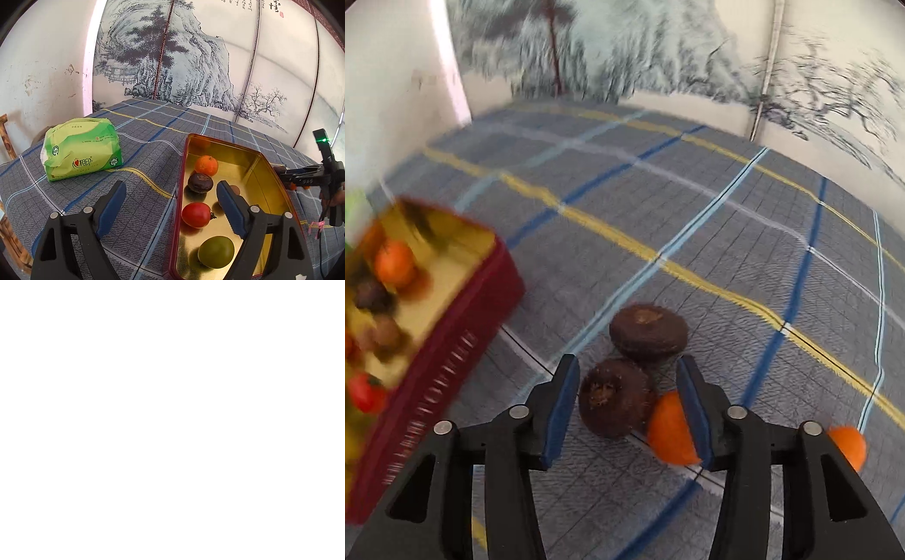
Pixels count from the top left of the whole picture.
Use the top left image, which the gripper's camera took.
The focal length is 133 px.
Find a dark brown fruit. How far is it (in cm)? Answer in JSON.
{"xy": [200, 182], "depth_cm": 18.0}
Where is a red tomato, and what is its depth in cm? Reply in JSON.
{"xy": [196, 215], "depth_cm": 12.9}
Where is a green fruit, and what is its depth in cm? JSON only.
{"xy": [216, 251], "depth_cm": 8.9}
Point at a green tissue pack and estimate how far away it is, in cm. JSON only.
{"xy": [82, 148], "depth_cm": 15.4}
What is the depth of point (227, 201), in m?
0.085
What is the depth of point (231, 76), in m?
0.591
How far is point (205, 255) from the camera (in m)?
0.090
